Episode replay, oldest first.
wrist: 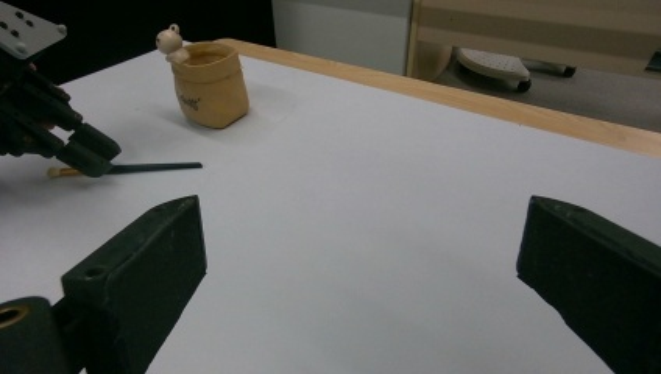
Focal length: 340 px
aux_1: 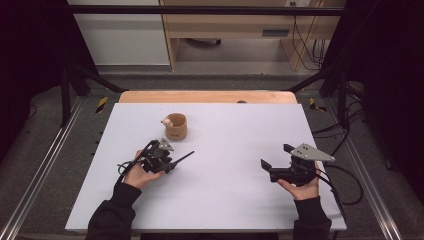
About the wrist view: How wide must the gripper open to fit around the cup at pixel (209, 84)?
7.3 centimeters.
